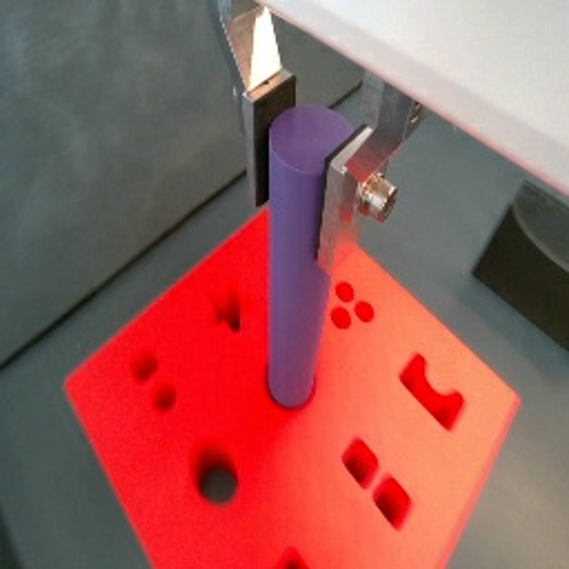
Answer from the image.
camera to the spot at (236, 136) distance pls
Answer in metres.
The spot at (236, 136) sits about 0.408 m away.
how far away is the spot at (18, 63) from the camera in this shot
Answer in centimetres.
Depth: 29.3 cm.
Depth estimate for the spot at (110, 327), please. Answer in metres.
Around 0.317 m.
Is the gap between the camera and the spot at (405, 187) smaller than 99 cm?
yes
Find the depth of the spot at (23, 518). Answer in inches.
Roughly 9.6 in.
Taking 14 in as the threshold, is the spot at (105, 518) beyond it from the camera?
no
